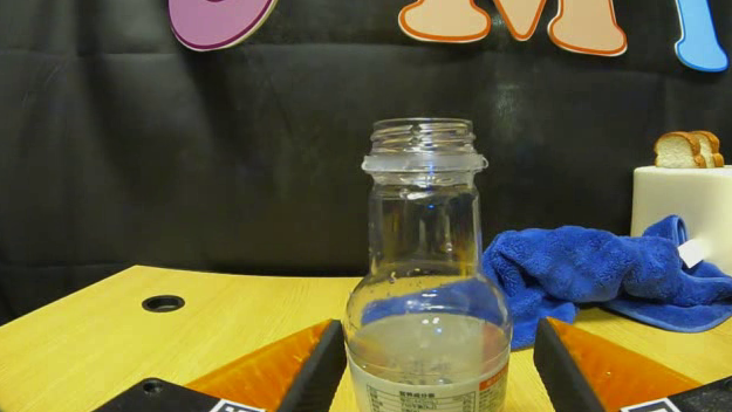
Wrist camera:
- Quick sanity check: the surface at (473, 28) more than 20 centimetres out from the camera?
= yep
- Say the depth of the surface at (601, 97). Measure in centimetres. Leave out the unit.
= 42.6
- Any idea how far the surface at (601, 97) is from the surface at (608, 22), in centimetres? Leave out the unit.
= 13.3
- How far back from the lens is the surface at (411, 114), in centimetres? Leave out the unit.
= 42.8
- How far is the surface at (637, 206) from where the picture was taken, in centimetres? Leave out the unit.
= 43.8
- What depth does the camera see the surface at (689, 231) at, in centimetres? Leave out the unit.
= 31.5
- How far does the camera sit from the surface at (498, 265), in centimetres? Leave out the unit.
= 31.2
